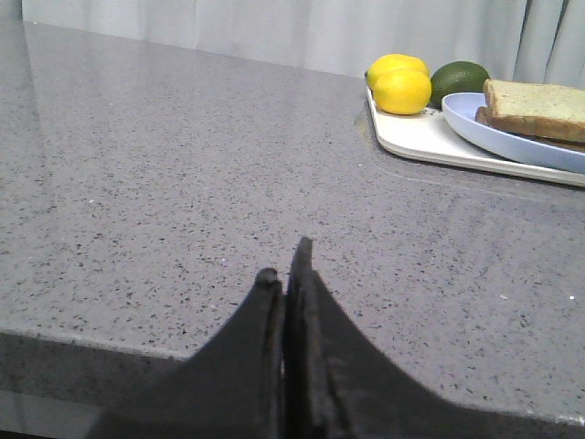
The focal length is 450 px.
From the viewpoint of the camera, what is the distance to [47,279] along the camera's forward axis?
21.7 centimetres

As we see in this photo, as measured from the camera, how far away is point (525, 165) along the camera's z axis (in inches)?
16.61

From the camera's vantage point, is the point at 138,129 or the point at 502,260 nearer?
the point at 502,260

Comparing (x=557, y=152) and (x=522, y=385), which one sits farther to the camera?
(x=557, y=152)

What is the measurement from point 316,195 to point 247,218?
0.067 meters

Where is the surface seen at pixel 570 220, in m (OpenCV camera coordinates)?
(0.223, 0.017, 0.363)

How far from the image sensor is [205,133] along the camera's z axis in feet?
1.387

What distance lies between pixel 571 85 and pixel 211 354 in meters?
0.841

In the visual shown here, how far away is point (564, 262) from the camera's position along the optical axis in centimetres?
30.2

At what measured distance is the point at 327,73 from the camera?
0.753 metres

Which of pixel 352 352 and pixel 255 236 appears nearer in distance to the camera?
pixel 352 352

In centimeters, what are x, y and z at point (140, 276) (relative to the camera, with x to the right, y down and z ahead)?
(-7.8, 3.9, 22.8)

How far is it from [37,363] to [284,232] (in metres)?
0.148

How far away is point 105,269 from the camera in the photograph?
229 millimetres

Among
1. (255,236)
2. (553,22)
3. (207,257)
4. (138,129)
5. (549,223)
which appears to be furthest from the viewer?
(553,22)

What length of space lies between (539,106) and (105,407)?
47.4 cm

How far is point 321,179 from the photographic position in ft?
1.198

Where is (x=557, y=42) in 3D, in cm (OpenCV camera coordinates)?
(41.6, -24.7, 71.2)

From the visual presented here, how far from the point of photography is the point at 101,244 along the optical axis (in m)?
0.247

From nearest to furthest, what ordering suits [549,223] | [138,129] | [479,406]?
[479,406], [549,223], [138,129]

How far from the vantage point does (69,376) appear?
19.0 centimetres

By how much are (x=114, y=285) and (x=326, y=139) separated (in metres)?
0.285

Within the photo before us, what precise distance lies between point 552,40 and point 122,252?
2.431ft
